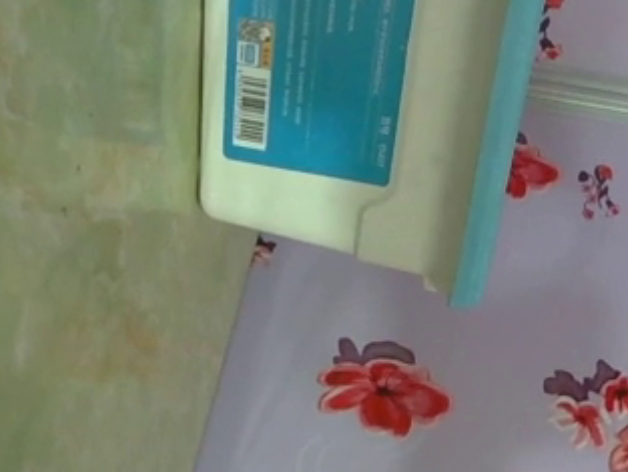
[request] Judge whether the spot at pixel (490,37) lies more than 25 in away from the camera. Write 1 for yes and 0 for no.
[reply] 0
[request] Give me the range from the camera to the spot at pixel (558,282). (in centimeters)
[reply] 75.5 cm
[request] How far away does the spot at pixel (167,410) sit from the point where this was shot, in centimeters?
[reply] 51.8 cm
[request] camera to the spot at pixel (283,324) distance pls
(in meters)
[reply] 0.745 m
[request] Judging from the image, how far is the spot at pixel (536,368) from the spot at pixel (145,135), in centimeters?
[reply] 45.8 cm
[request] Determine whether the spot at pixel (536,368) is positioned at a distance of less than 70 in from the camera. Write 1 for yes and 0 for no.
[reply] 1
